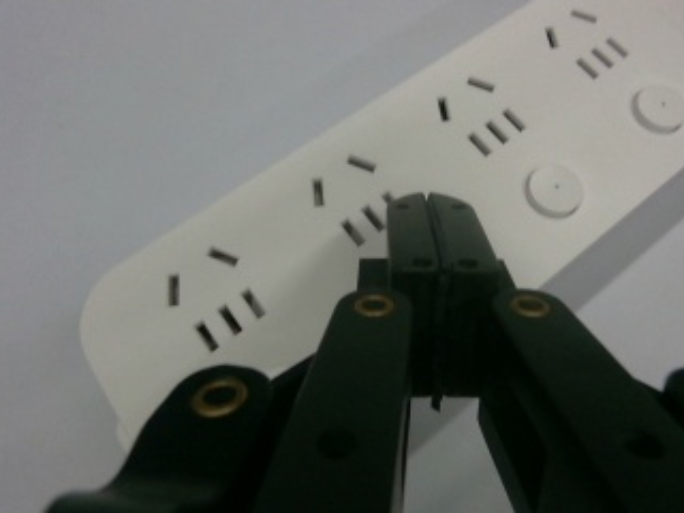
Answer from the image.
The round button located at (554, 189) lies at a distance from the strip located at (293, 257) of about 3 inches.
